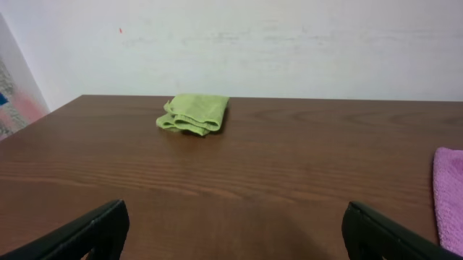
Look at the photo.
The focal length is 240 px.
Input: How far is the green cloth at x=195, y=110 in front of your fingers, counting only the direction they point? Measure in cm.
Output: I'd say 37.9 cm.
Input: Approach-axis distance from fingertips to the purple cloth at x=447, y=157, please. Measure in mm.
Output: It's 246 mm.
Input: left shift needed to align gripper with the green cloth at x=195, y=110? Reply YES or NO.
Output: YES.
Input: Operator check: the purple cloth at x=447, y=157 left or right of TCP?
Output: Looks like right.
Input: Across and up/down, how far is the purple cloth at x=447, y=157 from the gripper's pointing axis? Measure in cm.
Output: It's 34.4 cm right and 13.1 cm down in the gripper's frame.
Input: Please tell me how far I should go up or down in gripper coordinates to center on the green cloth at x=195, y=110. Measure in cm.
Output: The TCP, moving up or down in gripper coordinates to center on the green cloth at x=195, y=110, needs to go 10.4 cm down.
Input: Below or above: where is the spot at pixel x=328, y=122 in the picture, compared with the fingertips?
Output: In the picture, the spot at pixel x=328, y=122 is above the fingertips.
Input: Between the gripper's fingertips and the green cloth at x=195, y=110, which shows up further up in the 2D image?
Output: In the 2D image, the green cloth at x=195, y=110 appears further up.
